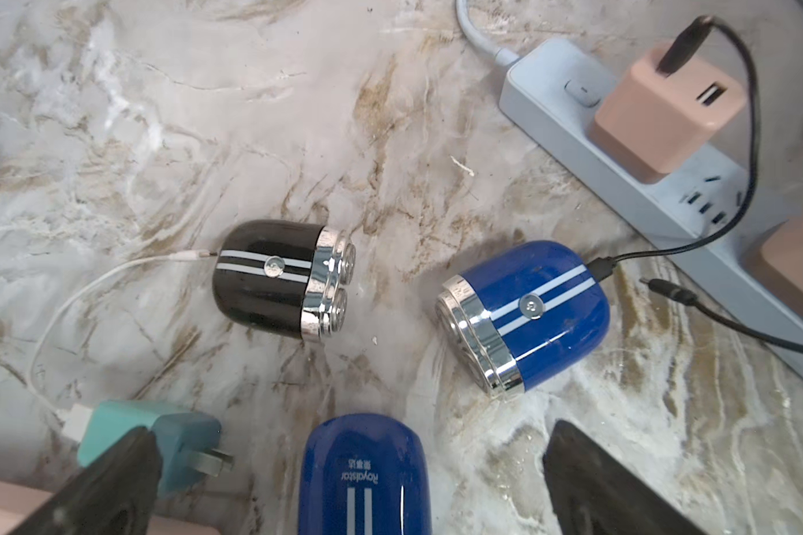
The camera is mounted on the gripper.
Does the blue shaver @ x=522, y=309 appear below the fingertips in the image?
No
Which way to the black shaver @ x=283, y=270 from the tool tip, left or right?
Left
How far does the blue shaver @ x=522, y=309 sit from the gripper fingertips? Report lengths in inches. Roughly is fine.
~4 inches
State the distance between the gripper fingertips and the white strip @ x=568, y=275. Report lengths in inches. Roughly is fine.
~5 inches
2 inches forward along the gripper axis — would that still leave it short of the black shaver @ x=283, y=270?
Yes
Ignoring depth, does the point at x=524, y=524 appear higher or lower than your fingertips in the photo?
Lower
